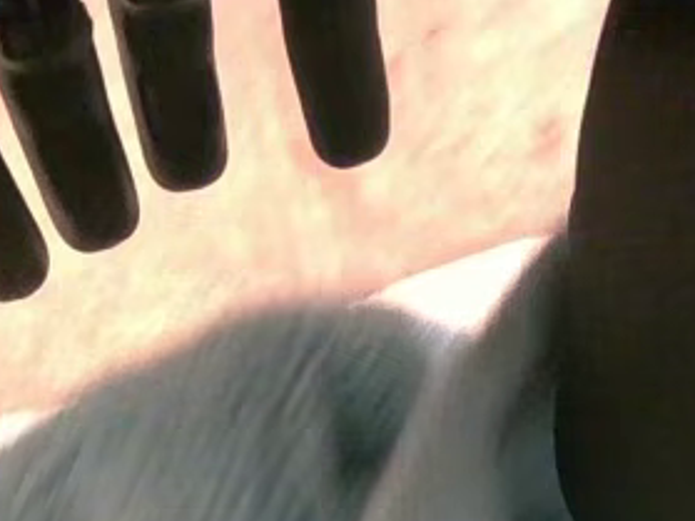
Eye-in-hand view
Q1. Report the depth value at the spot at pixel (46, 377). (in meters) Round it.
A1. 0.66

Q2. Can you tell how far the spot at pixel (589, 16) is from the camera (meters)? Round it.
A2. 0.77

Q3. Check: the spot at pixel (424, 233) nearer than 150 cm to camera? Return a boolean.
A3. true

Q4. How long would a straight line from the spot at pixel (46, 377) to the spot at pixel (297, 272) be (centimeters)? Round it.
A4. 19

